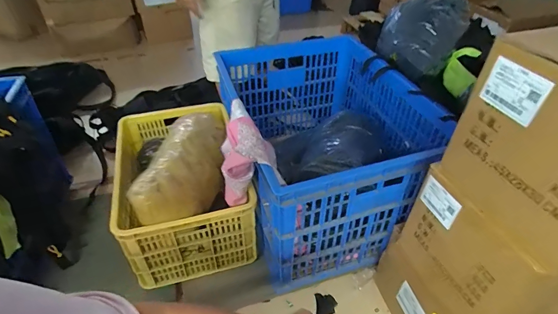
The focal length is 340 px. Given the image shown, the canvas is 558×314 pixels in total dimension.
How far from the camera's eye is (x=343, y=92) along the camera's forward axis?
67.64 inches

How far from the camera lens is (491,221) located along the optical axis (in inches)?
26.03

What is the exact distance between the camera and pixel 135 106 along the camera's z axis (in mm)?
1797

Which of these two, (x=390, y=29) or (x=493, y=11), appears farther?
(x=493, y=11)

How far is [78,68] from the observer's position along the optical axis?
77.48 inches

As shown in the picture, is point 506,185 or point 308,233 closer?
point 506,185

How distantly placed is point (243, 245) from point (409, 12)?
3.593 ft

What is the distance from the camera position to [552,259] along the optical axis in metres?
0.568

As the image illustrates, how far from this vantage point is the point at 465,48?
134.3 cm

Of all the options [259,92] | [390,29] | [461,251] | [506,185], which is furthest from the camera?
[259,92]

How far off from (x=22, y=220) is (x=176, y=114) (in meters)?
0.637

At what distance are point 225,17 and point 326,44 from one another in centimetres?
47.0

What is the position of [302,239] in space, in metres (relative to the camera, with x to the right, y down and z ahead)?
(0.069, 0.244, 1.014)

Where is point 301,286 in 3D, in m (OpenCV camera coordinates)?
(0.077, 0.450, 1.183)

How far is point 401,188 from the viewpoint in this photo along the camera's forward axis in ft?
3.262

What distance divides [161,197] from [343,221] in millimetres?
534

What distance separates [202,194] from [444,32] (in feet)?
3.498

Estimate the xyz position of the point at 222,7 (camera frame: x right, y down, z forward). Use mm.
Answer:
(-222, -585, 1332)

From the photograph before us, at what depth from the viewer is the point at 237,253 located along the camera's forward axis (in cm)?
116.9

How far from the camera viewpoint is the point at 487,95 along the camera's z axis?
61.4 cm

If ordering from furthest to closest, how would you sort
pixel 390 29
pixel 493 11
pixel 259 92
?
1. pixel 493 11
2. pixel 259 92
3. pixel 390 29

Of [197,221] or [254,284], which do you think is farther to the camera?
[254,284]

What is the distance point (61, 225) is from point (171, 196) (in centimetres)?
61.8
